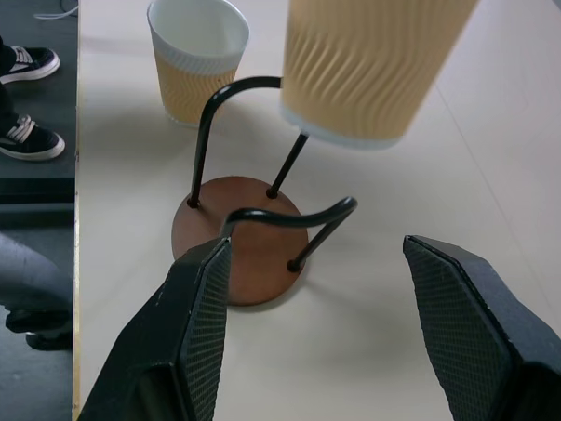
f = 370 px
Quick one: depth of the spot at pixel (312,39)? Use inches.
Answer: I'd estimate 5.1 inches.
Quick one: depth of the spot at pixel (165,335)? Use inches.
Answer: I'd estimate 2.5 inches.
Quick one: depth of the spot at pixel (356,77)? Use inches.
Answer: I'd estimate 5.1 inches.
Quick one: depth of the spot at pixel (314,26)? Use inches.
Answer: I'd estimate 4.9 inches.
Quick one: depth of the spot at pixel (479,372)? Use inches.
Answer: I'd estimate 2.6 inches.
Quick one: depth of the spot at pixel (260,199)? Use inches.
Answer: I'd estimate 11.9 inches.
